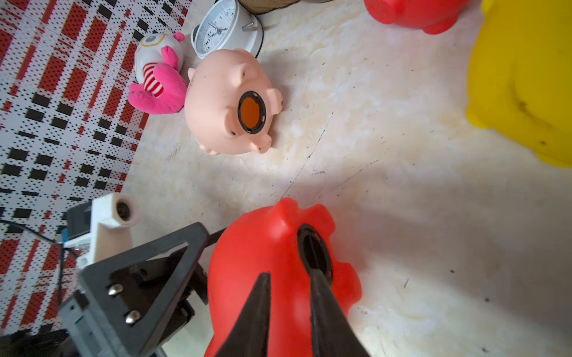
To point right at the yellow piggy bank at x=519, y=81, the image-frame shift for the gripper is up.
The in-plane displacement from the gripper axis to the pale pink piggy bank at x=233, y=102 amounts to 0.059 meters left and 0.058 meters up.
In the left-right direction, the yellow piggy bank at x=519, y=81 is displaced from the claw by 0.117 meters right.
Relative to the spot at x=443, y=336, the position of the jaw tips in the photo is higher.
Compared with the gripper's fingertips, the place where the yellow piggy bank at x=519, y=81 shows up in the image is higher.
